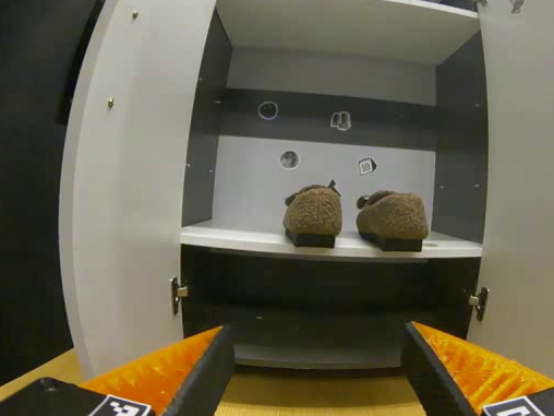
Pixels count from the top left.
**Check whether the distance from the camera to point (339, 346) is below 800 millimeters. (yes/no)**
yes

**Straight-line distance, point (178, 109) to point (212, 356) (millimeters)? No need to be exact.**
approx. 369 millimeters

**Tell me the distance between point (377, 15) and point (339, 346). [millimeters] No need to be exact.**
approx. 636 millimeters

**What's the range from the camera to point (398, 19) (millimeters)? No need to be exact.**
approx. 495 millimeters

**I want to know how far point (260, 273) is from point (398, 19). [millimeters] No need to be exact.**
approx. 636 millimeters

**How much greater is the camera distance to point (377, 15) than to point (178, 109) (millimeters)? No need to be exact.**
approx. 76 millimeters

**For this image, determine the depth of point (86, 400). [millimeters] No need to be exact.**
approx. 76 millimeters

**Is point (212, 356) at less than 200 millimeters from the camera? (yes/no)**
yes

